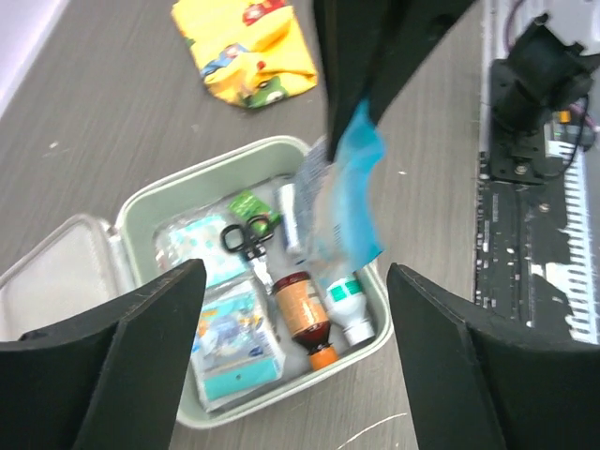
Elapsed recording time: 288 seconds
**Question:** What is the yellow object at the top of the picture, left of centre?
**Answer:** It is a yellow cloth with a colourful printed pattern.

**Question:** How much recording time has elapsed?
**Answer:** The elapsed recording time is 288 seconds.

**Question:** Which of the brown bottle at 305,314 or the yellow cloth at 248,47 is the shorter distance from the camera?
**Answer:** the brown bottle

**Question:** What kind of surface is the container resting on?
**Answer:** It is resting on a grey surface that looks like wood grain.

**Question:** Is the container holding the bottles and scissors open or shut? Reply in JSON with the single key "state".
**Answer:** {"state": "open"}

